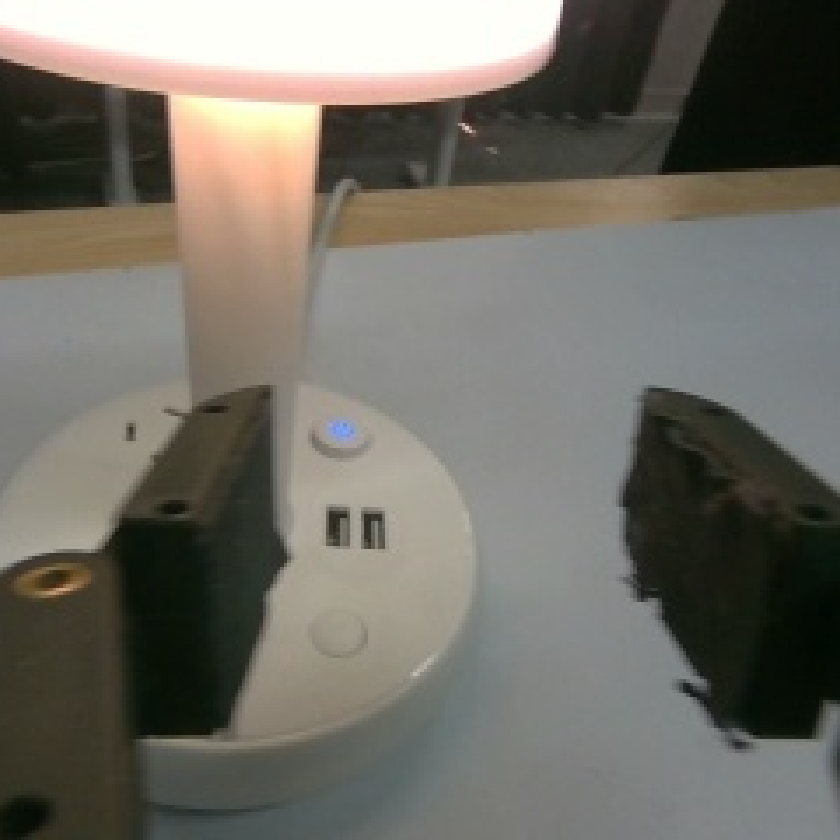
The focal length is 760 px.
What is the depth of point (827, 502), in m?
0.075
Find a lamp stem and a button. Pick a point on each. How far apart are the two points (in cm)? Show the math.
Lamp stem: at (243, 141), depth ≈ 11.6 cm
Button: at (337, 631), depth ≈ 16.2 cm
Offset across the image ≈ 8.8 cm
Depth offset = 16.2 - 11.6 = 4.6 cm
Total distance = sqrt(offset across the image^2 + depth offset^2) = sqrt(8.8^2 + 4.6^2) = 9.9 cm
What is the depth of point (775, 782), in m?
0.181
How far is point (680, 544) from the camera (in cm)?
9.2
